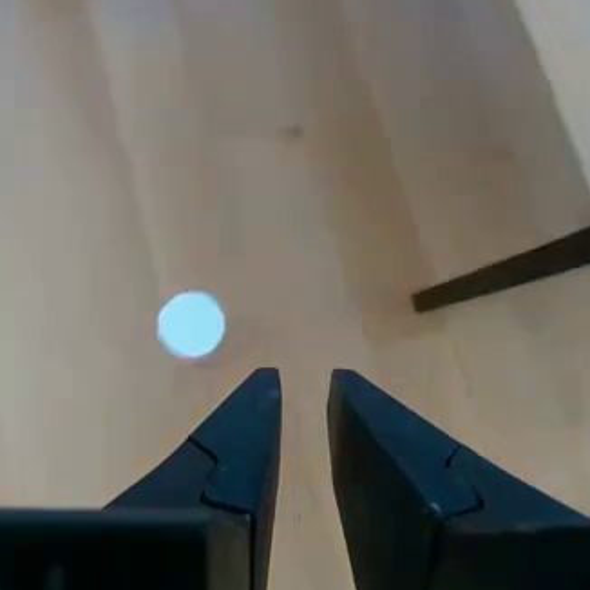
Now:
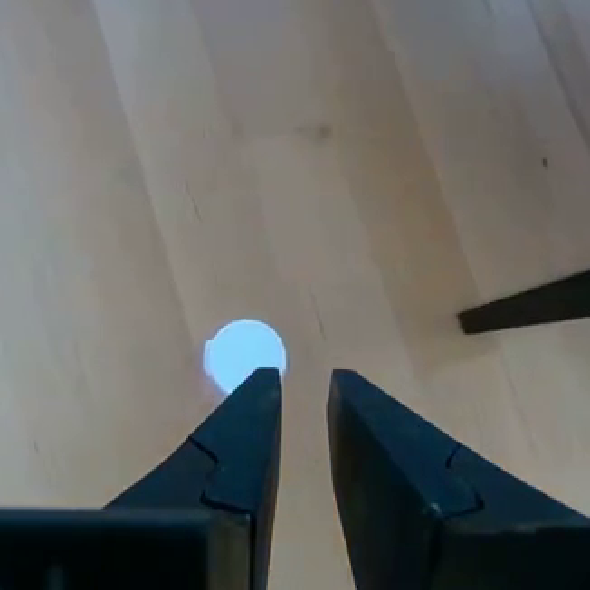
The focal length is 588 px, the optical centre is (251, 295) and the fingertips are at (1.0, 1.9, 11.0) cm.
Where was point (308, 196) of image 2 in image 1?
[277, 191]
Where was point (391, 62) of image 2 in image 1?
[359, 66]
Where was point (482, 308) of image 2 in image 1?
[436, 288]
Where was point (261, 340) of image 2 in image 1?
[208, 313]
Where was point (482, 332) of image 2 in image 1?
[433, 310]
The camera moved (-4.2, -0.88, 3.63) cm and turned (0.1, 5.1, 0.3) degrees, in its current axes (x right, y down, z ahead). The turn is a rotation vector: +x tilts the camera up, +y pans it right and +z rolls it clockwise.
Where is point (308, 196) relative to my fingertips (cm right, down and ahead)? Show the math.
Same point in image 1: (277, 191)
Lens distortion: small
Without the rotation = (277, 191) rotated by (-0.1, -5.1, -0.3) degrees = (224, 192)
Parallax in x = 224 - 308 = -84 px
Pixels from centre = 224 - 251 = -27 px
Depth = (focal length * move right - pixels from centre * move ahead) / parallax = (588 * (-4.2) - (-27) * 3.63) / (-84) = (-2469.6 - (-98.01)) / (-84) = -2371.59 / (-84) = 28.2 cm
Right of the camera = (x - centre x) * depth / focal length = (308 - 251) * 28.2 / 588 = 2.7 cm
Down from the camera = (y - centre y) * depth / focal length = (196 - 295) * 28.2 / 588 = -4.7 cm
From the fingertips = (right, down, depth) - fingertips = (2.7, -4.7, 28.2) - (1.0, 1.9, 11.0) = (1.7, -6.6, 17.2) cm
Would the fingertips close on that exact spot? no
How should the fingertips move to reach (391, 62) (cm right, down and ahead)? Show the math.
Same point in image 1: (359, 66)
Lens distortion: small
Without the rotation = (359, 66) rotated by (-0.1, -5.1, -0.3) degrees = (304, 70)
Parallax in x = 304 - 391 = -87 px
Pixels from centre = 304 - 251 = 53 px
Depth = (focal length * move right - pixels from centre * move ahead) / parallax = (588 * (-4.2) - 53 * 3.63) / (-87) = (-2469.6 - 192.39) / (-87) = -2661.99 / (-87) = 30.6 cm
Right of the camera = (x - centre x) * depth / focal length = (391 - 251) * 30.6 / 588 = 7.3 cm
Down from the camera = (y - centre y) * depth / focal length = (62 - 295) * 30.6 / 588 = -12.1 cm
From the fingertips = (right, down, depth) - fingertips = (7.3, -12.1, 30.6) - (1.0, 1.9, 11.0) = (6.3, -14.0, 19.6) cm
Would the fingertips close on that exact spot? no
